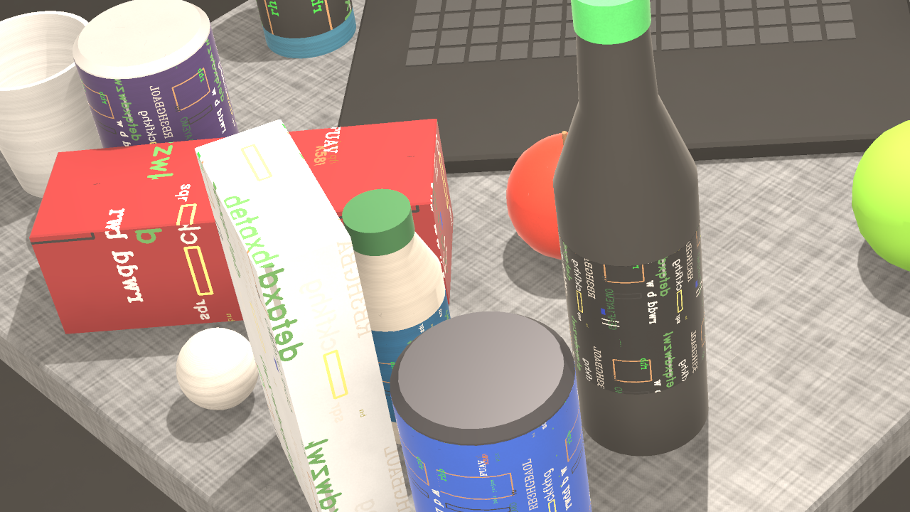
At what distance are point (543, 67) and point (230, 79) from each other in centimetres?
19.9

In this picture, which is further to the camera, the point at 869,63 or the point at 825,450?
the point at 869,63

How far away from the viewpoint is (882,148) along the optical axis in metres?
0.815

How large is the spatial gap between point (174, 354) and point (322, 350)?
0.700 ft

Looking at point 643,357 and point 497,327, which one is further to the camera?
point 643,357

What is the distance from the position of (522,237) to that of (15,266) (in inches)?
11.25

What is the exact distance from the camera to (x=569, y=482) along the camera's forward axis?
68.4 cm

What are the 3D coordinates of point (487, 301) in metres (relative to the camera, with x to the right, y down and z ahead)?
(0.016, 0.023, 0.867)

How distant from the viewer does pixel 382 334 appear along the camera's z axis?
0.752 m

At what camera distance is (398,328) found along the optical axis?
0.749m

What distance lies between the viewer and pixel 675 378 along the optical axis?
0.746 metres

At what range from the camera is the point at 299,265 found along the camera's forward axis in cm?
64.5

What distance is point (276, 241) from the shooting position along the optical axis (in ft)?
2.128

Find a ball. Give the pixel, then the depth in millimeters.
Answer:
[217,369], 805 millimeters

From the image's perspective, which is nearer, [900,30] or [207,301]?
[207,301]

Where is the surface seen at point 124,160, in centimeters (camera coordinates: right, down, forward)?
(-17.2, -5.0, 88.5)

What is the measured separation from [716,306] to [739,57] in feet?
0.650

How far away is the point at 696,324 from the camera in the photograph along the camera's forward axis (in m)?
0.739

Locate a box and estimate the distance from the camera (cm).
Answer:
(305,321), 66.2 cm
